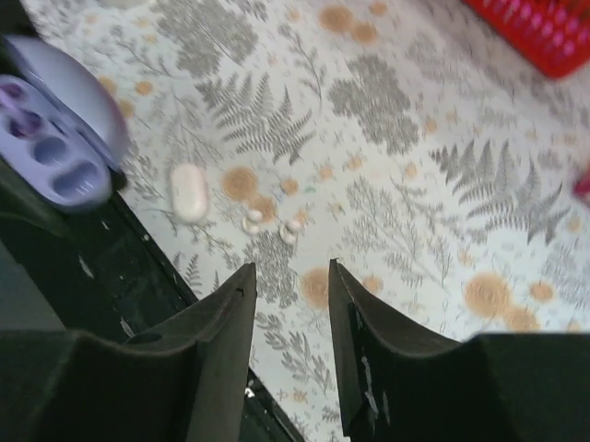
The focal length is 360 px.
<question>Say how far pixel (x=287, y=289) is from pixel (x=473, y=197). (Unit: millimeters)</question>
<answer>Straight line: 225 mm.</answer>
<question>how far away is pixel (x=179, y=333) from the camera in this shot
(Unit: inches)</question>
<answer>3.1 in, roughly.</answer>
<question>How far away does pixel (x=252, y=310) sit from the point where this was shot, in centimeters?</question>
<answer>About 13.8 cm.</answer>
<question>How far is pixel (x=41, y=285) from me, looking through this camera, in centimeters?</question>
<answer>I'd say 40.2 cm.</answer>
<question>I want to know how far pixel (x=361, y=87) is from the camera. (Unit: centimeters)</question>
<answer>That's 42.5 cm.</answer>
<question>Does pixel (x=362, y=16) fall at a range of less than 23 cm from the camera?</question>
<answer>No</answer>
